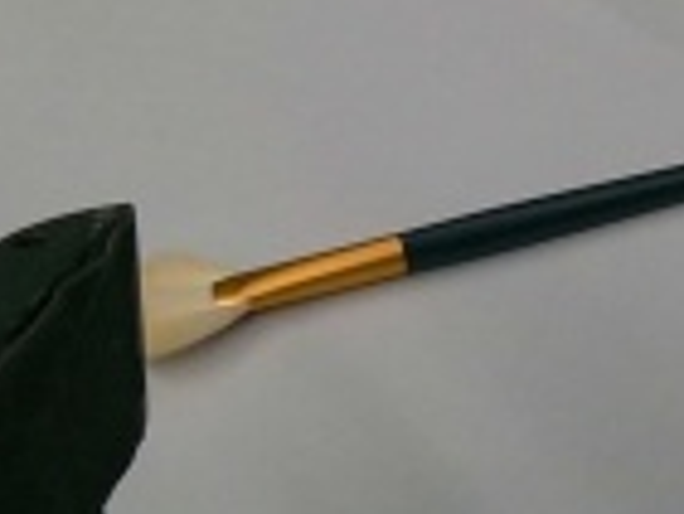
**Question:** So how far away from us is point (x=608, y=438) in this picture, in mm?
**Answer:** 169 millimetres

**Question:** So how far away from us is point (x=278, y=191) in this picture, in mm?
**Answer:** 220 millimetres

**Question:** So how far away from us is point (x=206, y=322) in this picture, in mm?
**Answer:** 190 millimetres

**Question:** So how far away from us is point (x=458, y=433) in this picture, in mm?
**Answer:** 175 millimetres

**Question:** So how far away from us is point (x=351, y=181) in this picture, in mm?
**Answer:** 218 millimetres

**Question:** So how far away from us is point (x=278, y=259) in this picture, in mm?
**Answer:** 207 millimetres

